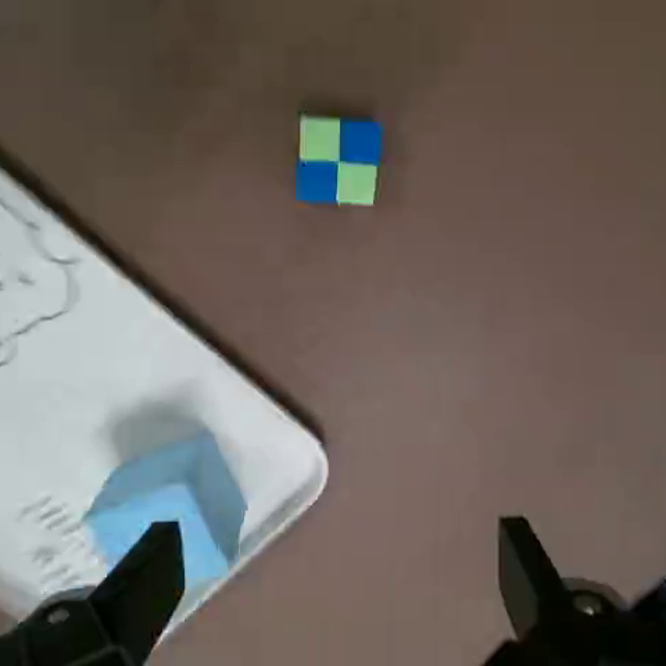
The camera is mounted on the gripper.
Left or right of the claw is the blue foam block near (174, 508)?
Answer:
From what I can see, left.
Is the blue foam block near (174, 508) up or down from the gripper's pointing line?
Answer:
The gripper should go down.
